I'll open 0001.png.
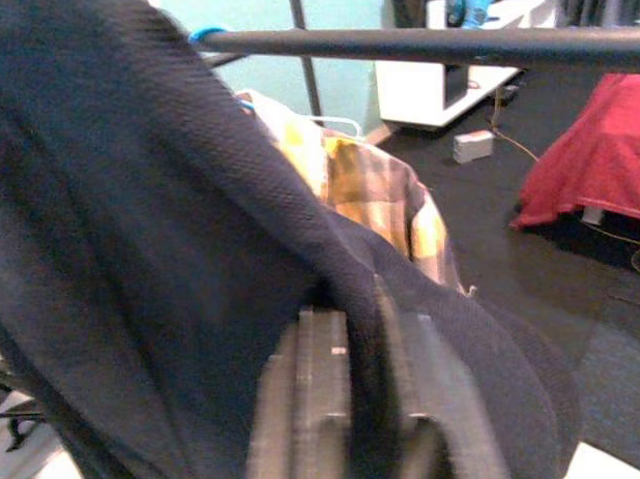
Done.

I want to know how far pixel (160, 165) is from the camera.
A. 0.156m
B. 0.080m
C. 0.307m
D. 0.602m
B. 0.080m
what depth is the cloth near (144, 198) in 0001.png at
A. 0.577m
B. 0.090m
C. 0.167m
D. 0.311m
B. 0.090m
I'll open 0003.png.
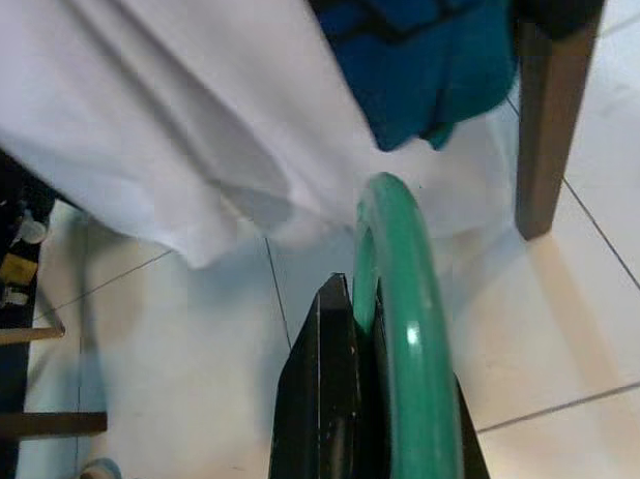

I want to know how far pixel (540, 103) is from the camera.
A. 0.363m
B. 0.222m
A. 0.363m
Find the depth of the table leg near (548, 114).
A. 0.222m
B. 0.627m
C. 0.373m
C. 0.373m
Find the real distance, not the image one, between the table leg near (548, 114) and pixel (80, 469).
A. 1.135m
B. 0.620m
A. 1.135m
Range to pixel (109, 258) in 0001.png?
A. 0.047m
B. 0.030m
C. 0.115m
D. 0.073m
C. 0.115m
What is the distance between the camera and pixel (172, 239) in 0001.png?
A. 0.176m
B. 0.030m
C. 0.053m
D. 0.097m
D. 0.097m
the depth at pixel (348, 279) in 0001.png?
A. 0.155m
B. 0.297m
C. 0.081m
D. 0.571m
C. 0.081m
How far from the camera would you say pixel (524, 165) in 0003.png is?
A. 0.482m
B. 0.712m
A. 0.482m
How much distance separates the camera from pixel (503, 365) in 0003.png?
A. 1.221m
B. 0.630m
B. 0.630m
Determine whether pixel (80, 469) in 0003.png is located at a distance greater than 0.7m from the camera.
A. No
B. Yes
B. Yes
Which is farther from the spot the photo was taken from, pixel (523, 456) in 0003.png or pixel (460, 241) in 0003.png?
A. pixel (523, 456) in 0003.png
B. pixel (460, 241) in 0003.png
B. pixel (460, 241) in 0003.png
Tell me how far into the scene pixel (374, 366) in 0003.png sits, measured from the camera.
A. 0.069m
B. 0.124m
A. 0.069m
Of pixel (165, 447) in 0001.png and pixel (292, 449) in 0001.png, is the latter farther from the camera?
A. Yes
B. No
B. No
